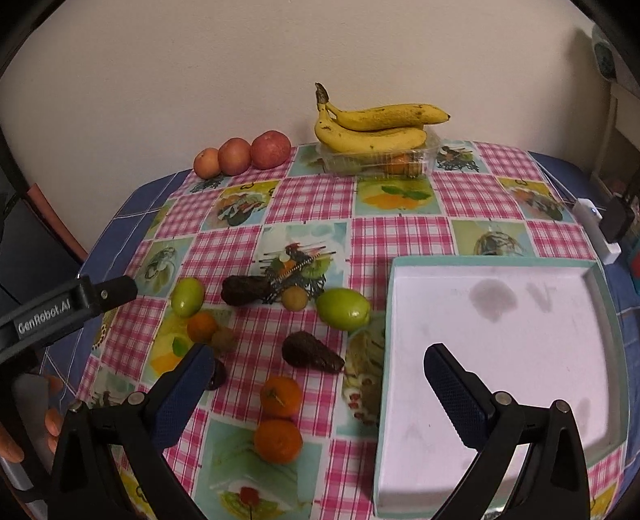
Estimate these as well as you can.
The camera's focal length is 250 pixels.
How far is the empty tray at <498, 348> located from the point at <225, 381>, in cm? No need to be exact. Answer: About 27 cm.
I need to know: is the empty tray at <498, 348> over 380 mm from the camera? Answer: No.
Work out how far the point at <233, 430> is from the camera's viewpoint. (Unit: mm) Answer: I'd estimate 186 mm.
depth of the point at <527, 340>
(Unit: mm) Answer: Looks like 175 mm.
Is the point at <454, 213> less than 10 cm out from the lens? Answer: No.
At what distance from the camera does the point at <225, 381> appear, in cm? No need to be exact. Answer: Estimated at 22 cm.
